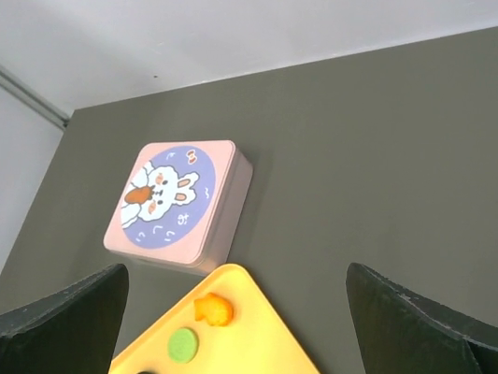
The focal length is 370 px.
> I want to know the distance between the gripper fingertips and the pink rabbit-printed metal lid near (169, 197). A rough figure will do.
Close to 38 centimetres.
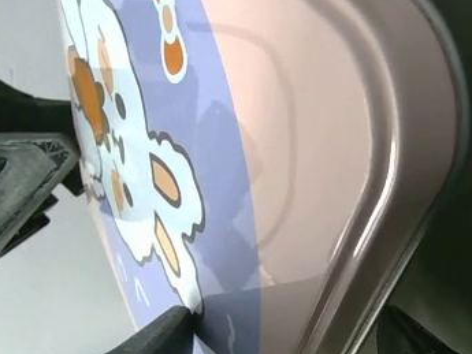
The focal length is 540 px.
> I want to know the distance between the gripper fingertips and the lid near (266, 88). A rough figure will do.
Close to 8 centimetres.
